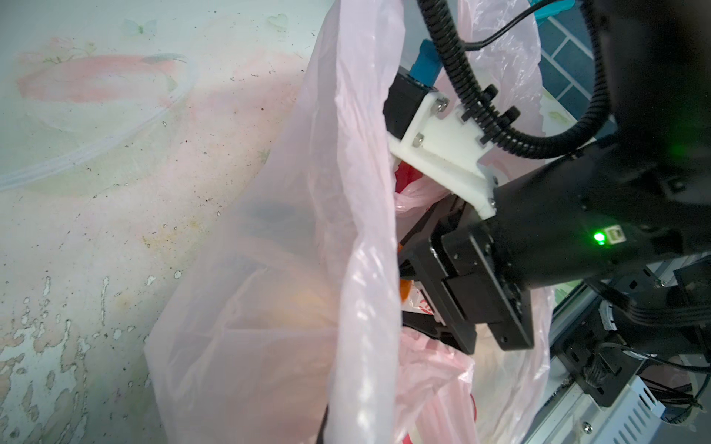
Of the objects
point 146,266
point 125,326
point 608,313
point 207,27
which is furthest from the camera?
point 207,27

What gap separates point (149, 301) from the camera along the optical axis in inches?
9.38

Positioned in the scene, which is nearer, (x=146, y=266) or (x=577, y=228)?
(x=577, y=228)

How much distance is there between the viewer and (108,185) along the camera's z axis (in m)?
0.269

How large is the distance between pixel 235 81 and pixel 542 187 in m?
0.387

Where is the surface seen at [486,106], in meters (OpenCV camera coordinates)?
(0.062, -0.057, 0.111)

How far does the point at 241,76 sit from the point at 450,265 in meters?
0.382

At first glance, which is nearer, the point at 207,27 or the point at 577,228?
the point at 577,228

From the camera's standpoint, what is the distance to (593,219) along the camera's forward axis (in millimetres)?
96

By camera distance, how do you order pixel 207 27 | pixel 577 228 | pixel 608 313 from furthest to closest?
pixel 207 27 → pixel 608 313 → pixel 577 228

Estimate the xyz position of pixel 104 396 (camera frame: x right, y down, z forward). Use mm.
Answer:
(-204, 120, 208)

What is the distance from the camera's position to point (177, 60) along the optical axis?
344 mm

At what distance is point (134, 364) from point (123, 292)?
65 mm

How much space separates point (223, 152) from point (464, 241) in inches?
11.78

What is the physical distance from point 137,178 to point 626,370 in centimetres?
58.6

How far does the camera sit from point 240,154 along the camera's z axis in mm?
309

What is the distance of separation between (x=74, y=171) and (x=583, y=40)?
78.9 centimetres

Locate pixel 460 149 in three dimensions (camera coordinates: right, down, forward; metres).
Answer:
(0.057, -0.043, 0.125)

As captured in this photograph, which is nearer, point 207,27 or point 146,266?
point 146,266

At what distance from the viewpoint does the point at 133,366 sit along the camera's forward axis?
0.219 metres

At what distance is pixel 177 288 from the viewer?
0.806 feet

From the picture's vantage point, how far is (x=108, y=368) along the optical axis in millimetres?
215

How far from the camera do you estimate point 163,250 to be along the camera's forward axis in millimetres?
256
